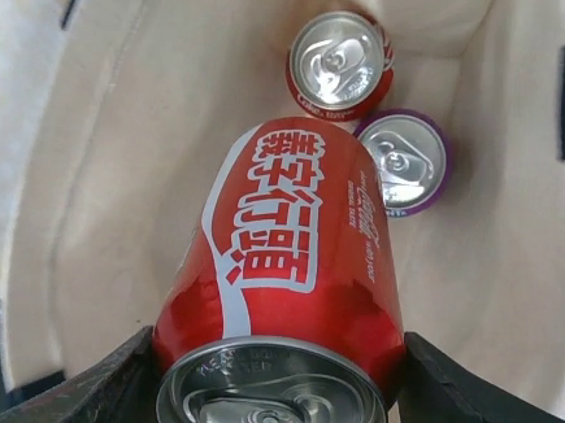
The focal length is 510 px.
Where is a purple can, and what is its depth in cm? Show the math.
Pixel: (405, 142)
Edge pixels: (390, 110), (429, 205)
Apparent span = sqrt((429 - 390)^2 + (205 - 110)^2) = 103 px
True span ≈ 5.9 cm
Depth = focal length * true span / apparent span = 510 * 5.9 / 103 = 29.2 cm
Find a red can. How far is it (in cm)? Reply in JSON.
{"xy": [278, 338], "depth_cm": 10.6}
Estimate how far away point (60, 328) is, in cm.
22.3
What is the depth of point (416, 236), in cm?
38.1
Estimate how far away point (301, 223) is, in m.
0.132
